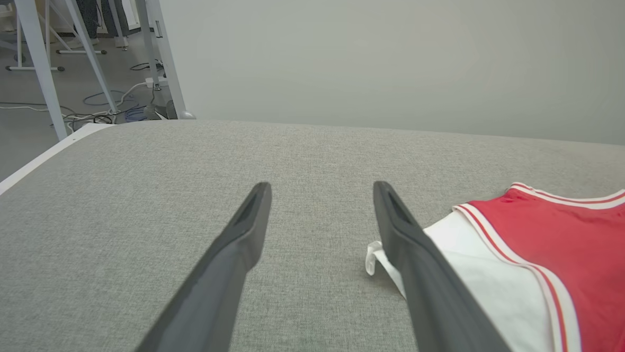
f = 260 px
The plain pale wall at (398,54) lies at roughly 21 in from the camera.
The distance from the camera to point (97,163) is 12 in.
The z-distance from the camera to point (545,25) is 19 in.
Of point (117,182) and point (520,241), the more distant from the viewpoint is point (117,182).
